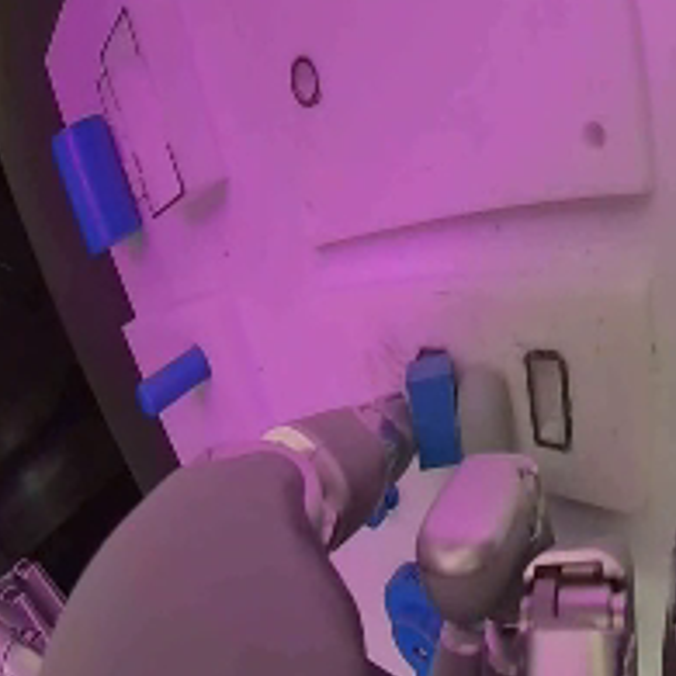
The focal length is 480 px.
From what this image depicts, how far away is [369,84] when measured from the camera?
12.7 cm

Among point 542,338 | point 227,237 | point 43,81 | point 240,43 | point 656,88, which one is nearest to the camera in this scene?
point 656,88

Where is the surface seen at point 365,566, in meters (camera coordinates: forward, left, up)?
(0.236, -0.014, -0.097)

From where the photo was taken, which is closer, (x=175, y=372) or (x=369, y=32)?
(x=369, y=32)

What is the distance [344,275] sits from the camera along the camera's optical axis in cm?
16.8

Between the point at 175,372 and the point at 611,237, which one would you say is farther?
the point at 175,372

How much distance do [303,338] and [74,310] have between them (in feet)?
1.326

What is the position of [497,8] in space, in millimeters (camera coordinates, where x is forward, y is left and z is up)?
(96, -33, 62)

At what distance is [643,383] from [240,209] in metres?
0.159

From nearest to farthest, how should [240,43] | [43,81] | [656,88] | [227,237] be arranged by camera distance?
[656,88]
[240,43]
[227,237]
[43,81]

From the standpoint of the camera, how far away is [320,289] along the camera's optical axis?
7.06 inches

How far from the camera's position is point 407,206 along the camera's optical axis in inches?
5.15

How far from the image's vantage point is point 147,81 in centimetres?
18.1

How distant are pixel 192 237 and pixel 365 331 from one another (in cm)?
11.7

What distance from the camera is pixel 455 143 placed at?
4.50 inches

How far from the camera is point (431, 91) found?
0.375ft

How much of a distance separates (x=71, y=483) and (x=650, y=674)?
133.0cm

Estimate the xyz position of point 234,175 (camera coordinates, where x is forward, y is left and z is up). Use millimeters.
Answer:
(192, 43, 55)

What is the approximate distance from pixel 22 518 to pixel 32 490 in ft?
0.219

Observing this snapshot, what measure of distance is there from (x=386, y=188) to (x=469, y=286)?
3.2cm

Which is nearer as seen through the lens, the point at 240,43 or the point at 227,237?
the point at 240,43

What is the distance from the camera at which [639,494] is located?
10.7cm

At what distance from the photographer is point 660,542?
0.110 meters
